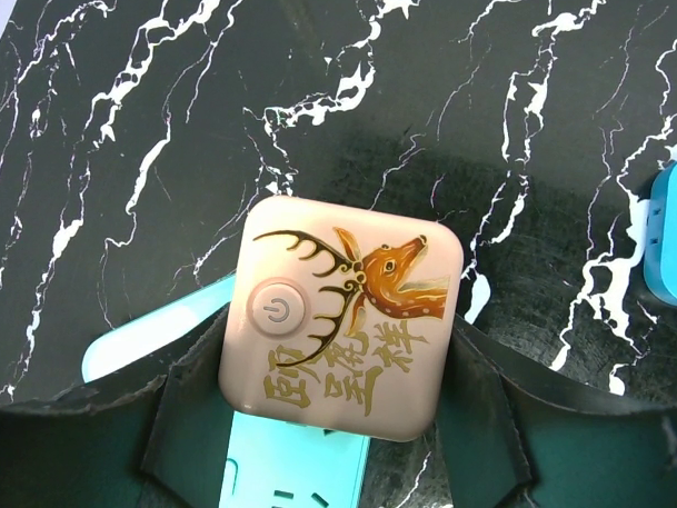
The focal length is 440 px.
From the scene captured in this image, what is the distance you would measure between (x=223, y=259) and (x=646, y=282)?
0.204m

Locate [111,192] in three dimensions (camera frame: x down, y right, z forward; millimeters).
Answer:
(-37, -135, 259)

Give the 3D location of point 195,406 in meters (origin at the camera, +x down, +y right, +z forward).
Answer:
(0.035, -0.033, 0.098)

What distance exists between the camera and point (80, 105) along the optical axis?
0.270m

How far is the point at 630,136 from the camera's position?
0.197 metres

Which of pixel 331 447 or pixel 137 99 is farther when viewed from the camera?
pixel 137 99

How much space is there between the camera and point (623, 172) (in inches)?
7.74

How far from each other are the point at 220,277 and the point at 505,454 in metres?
0.188

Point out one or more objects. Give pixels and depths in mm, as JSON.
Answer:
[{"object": "plug", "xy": [345, 318], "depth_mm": 107}, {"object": "socket", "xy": [301, 475], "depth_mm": 162}]

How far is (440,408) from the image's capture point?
124 millimetres

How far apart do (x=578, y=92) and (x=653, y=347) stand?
0.395 ft

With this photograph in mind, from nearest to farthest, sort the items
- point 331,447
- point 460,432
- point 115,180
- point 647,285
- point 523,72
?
point 460,432 → point 331,447 → point 647,285 → point 523,72 → point 115,180

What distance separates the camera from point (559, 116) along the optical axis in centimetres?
20.5

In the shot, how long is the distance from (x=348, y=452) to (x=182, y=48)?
239mm

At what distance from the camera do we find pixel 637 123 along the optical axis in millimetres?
197

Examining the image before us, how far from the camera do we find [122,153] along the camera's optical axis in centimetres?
25.9

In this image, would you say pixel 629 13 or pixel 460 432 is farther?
pixel 629 13

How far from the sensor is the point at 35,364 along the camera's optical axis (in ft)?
0.852
